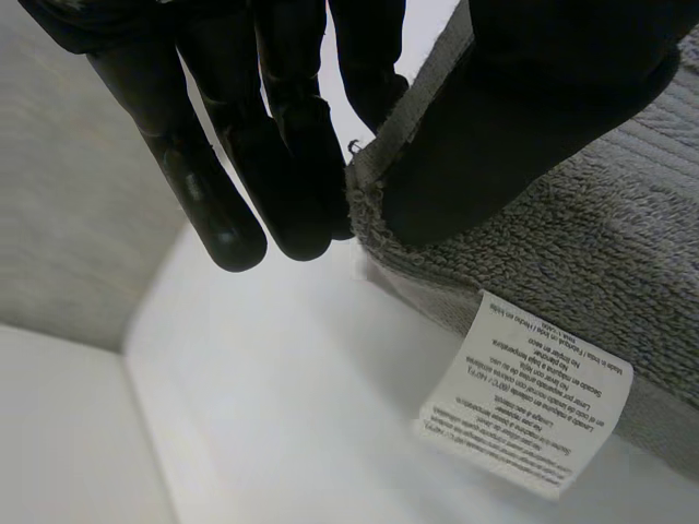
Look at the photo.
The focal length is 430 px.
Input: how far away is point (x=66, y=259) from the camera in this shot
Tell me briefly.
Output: Depth: 21.3 in.
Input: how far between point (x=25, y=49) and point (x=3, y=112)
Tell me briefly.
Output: Roughly 2.8 in in a straight line.
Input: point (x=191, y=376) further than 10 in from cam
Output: Yes.
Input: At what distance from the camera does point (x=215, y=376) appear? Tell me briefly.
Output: The camera is 16.8 in from point (x=215, y=376).
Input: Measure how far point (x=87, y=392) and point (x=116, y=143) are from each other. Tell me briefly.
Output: Approximately 11.8 in.
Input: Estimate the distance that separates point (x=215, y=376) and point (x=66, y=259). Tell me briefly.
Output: Straight line: 11.0 in.
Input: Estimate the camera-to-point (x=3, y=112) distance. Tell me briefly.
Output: I'd estimate 18.2 in.
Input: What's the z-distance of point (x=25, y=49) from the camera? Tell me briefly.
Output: 17.9 in or so.
